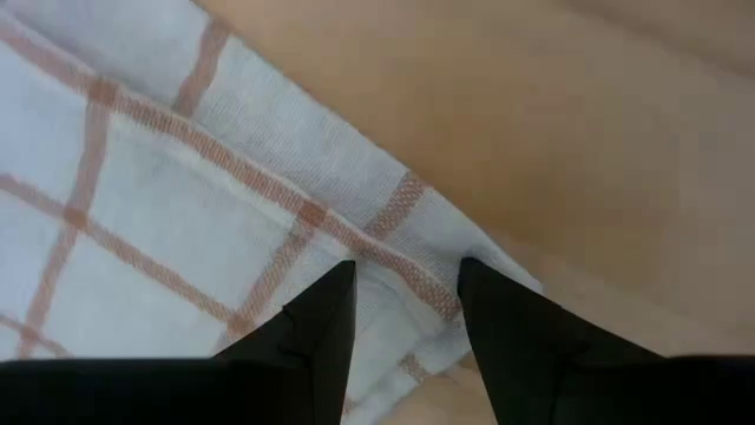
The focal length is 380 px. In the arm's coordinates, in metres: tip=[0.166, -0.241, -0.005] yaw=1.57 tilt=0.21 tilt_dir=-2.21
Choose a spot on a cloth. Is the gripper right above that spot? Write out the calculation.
Cloth: at (195, 189)
Going straight down, the gripper lands at: (410, 277)
Gap right in the image ≈ -0.065 m
Gap up in the image ≈ 0.023 m
Image right, in the arm's axes = (cos(yaw), sin(yaw)) = (cos(1.57), sin(1.57)) = (0.001, 1.000)
Image up, in the arm's axes = (-sin(yaw), cos(yaw)) = (-1.000, 0.001)
Move = gap right × image right + gap up × image up = -0.065 × (0.001, 1.000) + 0.023 × (-1.000, 0.001) = (-0.023, -0.065) m
New position = tip + move = (0.166, -0.241) + (-0.023, -0.065) = (0.143, -0.306) m
Distance to move = √((-0.023)² + (-0.065)²) = 0.069 m
Lined up (within 0.02 m)? 0.069 ≥ 0.02, so no
